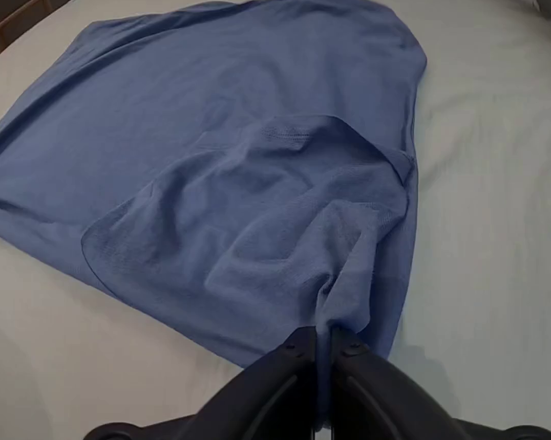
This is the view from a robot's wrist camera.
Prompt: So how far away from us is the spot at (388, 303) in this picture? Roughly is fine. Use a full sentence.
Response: The spot at (388, 303) has a depth from the camera of 166 mm.

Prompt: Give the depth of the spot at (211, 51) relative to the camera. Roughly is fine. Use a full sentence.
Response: The spot at (211, 51) sits 333 mm from the camera.

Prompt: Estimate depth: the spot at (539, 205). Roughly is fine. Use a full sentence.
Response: From the lens, the spot at (539, 205) is about 187 mm away.

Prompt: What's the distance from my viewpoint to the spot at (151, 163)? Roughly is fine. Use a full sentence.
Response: The camera's distance to the spot at (151, 163) comes out to 244 mm.

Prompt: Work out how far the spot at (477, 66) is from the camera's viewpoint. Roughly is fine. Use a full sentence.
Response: From the lens, the spot at (477, 66) is about 306 mm away.

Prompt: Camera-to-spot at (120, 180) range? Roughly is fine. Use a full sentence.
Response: Relative to the camera, the spot at (120, 180) sits at a depth of 240 mm.

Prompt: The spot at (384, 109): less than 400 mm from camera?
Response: Yes

